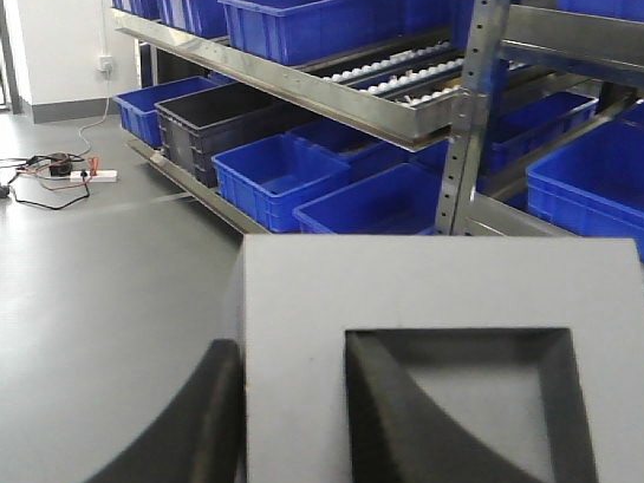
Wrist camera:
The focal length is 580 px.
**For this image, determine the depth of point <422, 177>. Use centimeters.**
193.4

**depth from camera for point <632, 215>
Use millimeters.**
1082

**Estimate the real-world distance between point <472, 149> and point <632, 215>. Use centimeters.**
37.4

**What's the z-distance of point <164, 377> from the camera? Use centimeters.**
159.0

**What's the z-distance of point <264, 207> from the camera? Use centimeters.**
186.7

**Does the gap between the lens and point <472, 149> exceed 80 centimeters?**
yep

